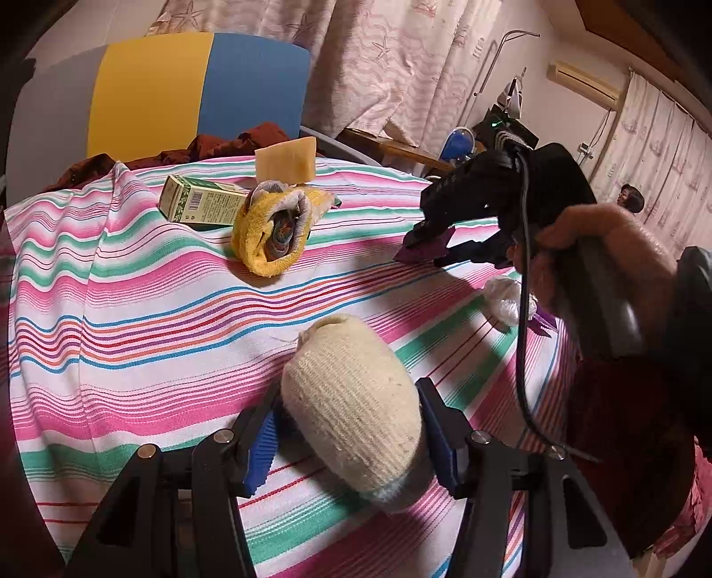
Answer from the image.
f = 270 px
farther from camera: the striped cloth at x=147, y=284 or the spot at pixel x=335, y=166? the spot at pixel x=335, y=166
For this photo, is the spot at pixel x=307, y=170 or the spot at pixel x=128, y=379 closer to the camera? the spot at pixel x=128, y=379
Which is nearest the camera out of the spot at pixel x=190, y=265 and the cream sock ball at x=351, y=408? the cream sock ball at x=351, y=408
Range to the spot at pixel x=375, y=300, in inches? 8.1 inches
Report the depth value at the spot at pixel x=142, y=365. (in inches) 4.1 inches
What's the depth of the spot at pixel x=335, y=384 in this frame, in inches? 3.5 inches
